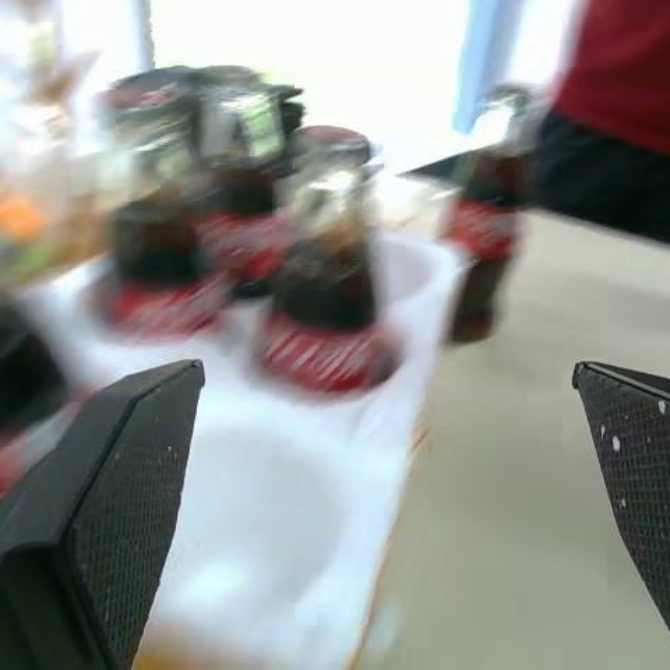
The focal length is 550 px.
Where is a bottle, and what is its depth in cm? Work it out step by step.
Location: (483, 224)
Edge pixels: (456, 208), (518, 221)
Span in the image = sqrt((518 - 456)^2 + (221 - 208)^2) = 63 px
Actual span ≈ 4.3 cm
Distance from the camera = focal length * actual span / span in the image = 550 * 4.3 / 63 = 37.5 cm
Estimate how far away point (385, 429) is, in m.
0.202
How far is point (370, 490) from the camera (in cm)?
17.8
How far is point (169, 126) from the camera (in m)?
0.218
